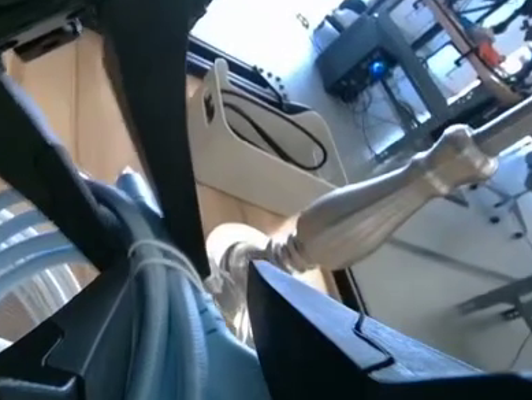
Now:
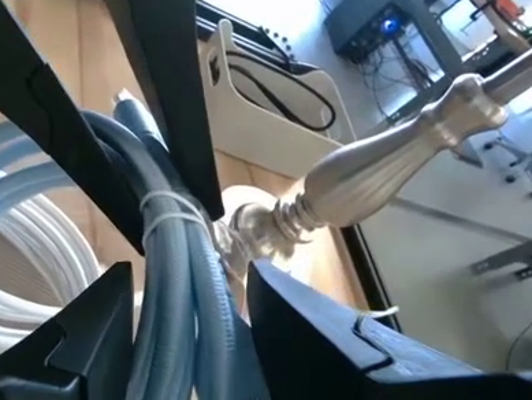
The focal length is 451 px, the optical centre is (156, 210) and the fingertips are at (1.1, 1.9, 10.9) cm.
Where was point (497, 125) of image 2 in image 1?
[486, 176]
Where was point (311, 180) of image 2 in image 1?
[303, 222]
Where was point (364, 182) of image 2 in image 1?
[356, 227]
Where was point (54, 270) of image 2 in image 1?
[39, 306]
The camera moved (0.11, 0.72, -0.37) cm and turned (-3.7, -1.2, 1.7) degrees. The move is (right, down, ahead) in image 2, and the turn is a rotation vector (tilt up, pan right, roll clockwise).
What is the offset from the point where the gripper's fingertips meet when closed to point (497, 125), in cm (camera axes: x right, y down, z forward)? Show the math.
Same point in image 1: (486, 176)
Lens distortion: small
With the camera's turn undone = (486, 176) rotated by (3.7, 1.2, -1.7) degrees = (502, 136)
Shift in y = 136 - 125 = 11 px
Pixels from centre = 136 - 210 = -74 px
Depth = (focal length * move down - pixels from centre * move ahead) / shift = (451 * 0.72 - (-74) * (-0.37)) / 11 = (324.72 - 27.38) / 11 = 297.34 / 11 = 27.0 cm
Right of the camera: about 20.7 cm
Down from the camera: about -5.2 cm
From the fingertips = (right, down, depth) - fingertips = (20.7, -5.2, 27.0) - (1.1, 1.9, 10.9) = (19.6, -7.1, 16.1) cm
Between the fingers? no
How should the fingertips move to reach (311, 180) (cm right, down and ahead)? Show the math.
Same point in image 1: (303, 222)
Lens distortion: small
With the camera's turn undone = (303, 222) rotated by (3.7, 1.2, -1.7) degrees = (313, 188)
Shift in y = 188 - 180 = 8 px, too small to triangulate
Depth by eye: about 35.1 cm
Right of the camera = (x - centre x) * depth / focal length = (311 - 156) * 35.1 / 451 = 12.1 cm
Down from the camera = (y - centre y) * depth / focal length = (180 - 210) * 35.1 / 451 = -2.3 cm
From the fingertips = (right, down, depth) - fingertips = (12.1, -2.3, 35.1) - (1.1, 1.9, 10.9) = (11.0, -4.2, 24.2) cm
Between the fingers? no
